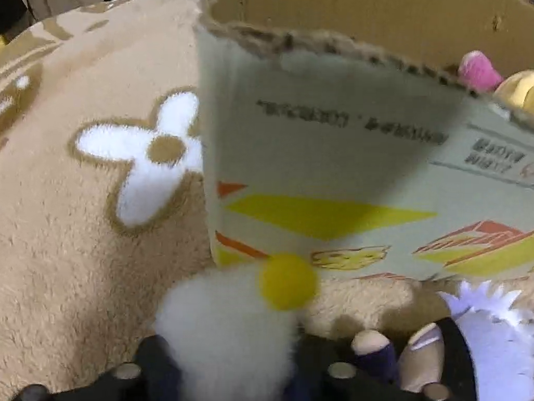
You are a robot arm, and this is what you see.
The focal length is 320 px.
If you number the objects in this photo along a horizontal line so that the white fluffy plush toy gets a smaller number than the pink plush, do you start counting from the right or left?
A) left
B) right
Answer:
A) left
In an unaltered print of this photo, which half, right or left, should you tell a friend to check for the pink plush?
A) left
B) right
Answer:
B) right
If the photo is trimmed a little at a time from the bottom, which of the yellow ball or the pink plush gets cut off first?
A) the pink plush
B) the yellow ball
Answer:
B) the yellow ball
